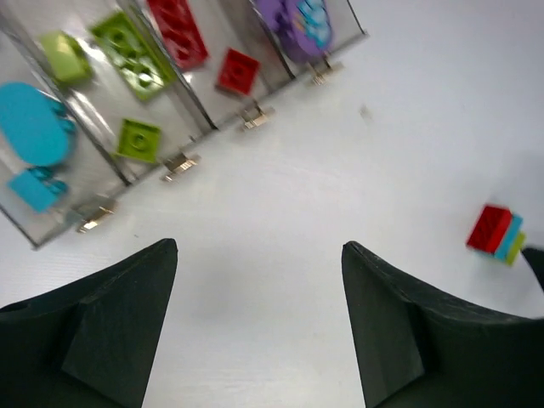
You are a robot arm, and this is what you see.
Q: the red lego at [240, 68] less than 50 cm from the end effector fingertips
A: yes
